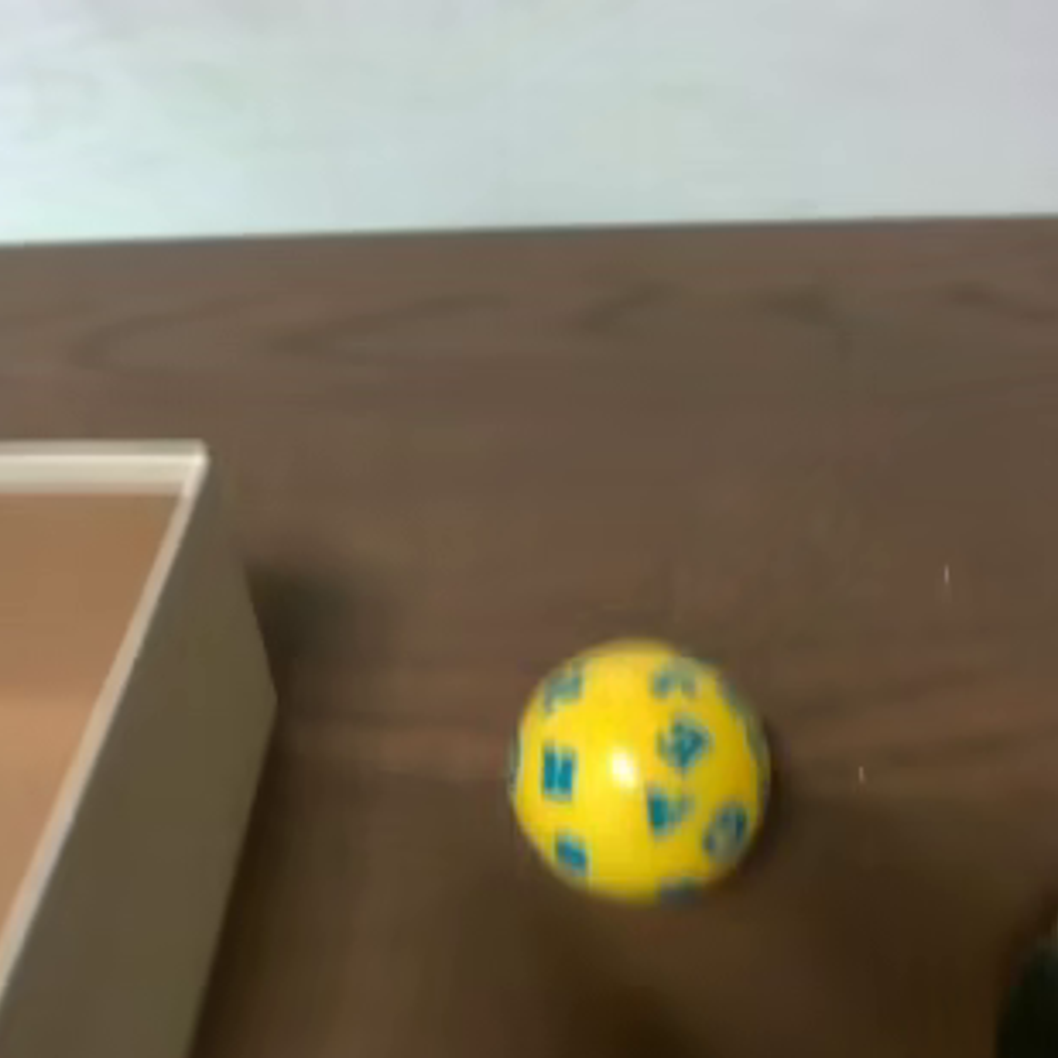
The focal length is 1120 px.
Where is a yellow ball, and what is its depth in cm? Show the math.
Pixel: (641, 748)
Endpoints: (511, 770), (768, 770)
Span in pixels = 768 - 511 = 257 px
True span ~ 6.2 cm
Distance = focal length * true span / span in pixels = 1120 * 6.2 / 257 = 27.0 cm
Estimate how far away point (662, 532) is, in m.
0.399
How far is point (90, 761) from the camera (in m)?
0.213
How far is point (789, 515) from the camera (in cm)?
40.1
